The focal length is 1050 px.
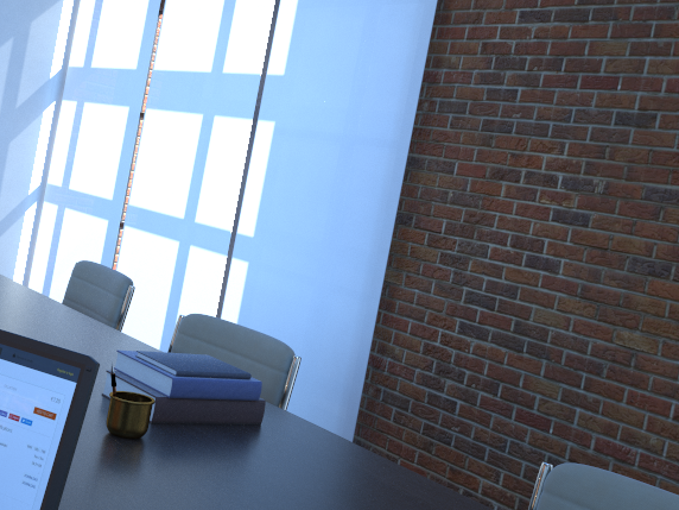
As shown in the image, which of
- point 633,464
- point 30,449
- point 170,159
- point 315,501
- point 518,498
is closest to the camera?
point 30,449

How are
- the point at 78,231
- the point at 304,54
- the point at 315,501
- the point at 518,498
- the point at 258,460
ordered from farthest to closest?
the point at 78,231 > the point at 304,54 > the point at 518,498 > the point at 258,460 > the point at 315,501

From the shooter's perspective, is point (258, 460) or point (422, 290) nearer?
point (258, 460)

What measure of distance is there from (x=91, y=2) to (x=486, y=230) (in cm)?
416

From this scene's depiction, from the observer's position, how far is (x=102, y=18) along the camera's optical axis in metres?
7.23

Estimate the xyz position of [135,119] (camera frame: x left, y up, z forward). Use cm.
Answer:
(131, 87, 669)

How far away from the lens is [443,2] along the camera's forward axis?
15.6 ft

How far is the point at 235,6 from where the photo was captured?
594 centimetres

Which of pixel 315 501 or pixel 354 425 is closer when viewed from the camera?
pixel 315 501

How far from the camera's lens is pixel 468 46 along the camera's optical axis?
4620mm

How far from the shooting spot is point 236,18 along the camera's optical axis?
592 cm

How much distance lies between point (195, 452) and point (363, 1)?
3448mm

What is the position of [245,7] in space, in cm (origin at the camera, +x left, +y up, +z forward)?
(53, 139, 586)

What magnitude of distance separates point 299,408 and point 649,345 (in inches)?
74.1

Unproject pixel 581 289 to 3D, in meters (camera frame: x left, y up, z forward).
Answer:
(-0.91, -0.13, 4.04)

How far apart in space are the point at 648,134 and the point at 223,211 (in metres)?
2.60

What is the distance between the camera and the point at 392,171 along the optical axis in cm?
479

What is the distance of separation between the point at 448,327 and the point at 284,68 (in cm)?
179

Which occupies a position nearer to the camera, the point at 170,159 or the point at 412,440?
the point at 412,440

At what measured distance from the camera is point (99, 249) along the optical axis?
6.87 m

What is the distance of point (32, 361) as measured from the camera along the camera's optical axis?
1.37m

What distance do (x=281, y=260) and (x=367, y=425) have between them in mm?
989

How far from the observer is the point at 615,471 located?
3.84 metres
